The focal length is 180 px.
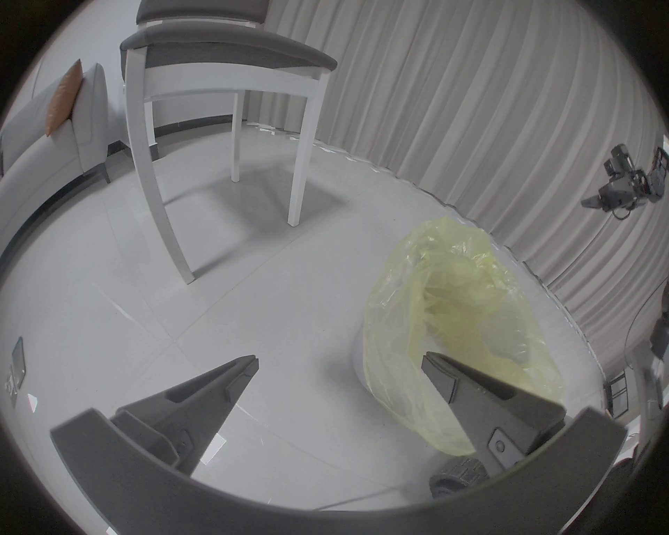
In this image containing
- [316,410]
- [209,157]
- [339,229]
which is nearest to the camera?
[316,410]

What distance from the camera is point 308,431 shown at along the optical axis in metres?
0.230

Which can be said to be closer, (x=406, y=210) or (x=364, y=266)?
(x=364, y=266)

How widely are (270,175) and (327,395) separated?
85.0cm

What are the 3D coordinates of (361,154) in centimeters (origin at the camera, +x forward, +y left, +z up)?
(125.3, -21.7, 88.9)

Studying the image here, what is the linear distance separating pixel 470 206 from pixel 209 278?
1.487m

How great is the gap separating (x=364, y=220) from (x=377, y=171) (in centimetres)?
78.3

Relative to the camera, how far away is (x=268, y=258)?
438mm

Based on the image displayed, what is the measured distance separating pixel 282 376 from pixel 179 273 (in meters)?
0.326

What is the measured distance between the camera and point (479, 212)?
3.386 ft

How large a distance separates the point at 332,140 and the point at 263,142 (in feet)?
1.778

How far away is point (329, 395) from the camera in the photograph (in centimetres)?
27.9

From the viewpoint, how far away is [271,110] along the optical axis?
129.9 cm

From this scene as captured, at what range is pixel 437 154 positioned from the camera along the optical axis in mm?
971

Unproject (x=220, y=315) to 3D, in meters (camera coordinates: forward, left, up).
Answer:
(0.314, 0.226, -0.094)

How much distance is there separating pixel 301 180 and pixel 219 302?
0.352 m

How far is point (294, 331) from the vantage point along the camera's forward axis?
1.118 ft

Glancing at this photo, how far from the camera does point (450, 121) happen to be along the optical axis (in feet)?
2.652

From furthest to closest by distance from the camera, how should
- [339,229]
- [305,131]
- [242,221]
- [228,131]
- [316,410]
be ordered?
1. [228,131]
2. [339,229]
3. [242,221]
4. [305,131]
5. [316,410]

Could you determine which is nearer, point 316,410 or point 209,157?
point 316,410

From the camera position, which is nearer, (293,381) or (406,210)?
(293,381)

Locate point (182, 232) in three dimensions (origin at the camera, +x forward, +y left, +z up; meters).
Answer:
(0.410, 0.431, 0.101)

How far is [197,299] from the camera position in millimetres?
317
